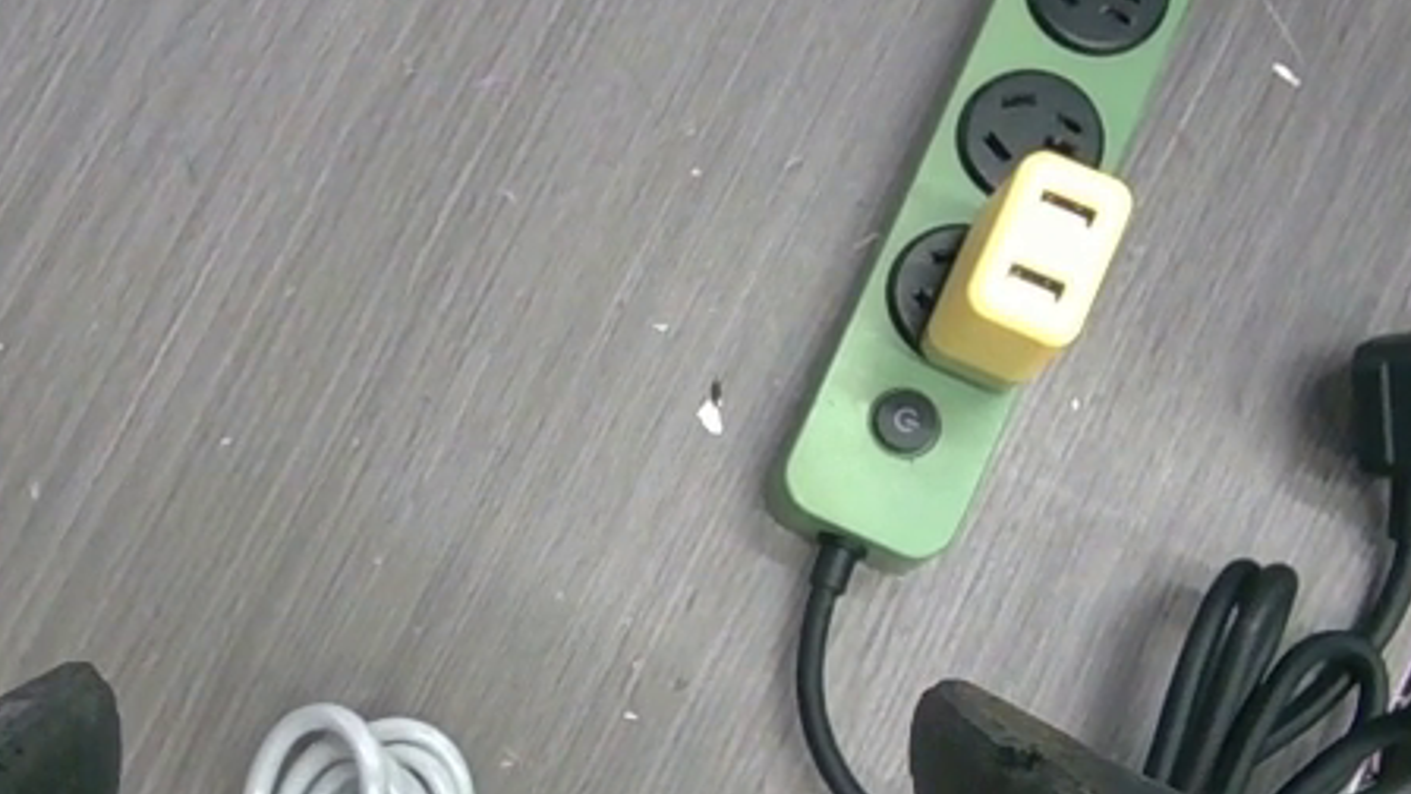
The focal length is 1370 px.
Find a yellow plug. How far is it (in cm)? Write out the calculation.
Position in the image: (1037, 253)
Opposite edges: (981, 381), (1076, 160)
Size in the image = √((1076 - 981)² + (381 - 160)²) = 241 px
Real size ≈ 5.1 cm
Depth = focal length × real size / size in the image = 1370 × 5.1 / 241 = 29.0 cm
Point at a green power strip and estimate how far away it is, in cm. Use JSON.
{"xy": [899, 436], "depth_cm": 33.1}
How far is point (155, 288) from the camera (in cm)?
37.5
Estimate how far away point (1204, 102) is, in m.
0.370
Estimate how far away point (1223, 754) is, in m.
0.324
